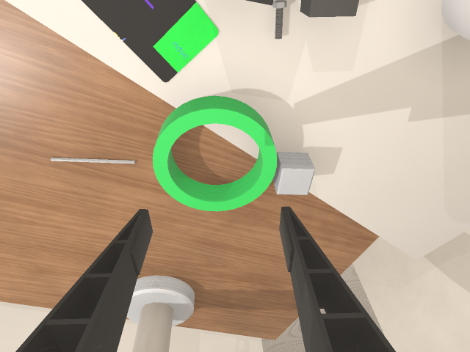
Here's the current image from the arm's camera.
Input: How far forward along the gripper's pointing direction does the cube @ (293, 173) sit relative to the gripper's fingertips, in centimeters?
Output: approximately 7.3 centimetres
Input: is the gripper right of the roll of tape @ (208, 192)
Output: yes
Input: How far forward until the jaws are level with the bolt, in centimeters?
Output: approximately 8.6 centimetres
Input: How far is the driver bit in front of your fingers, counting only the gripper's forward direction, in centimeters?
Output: approximately 9.3 centimetres
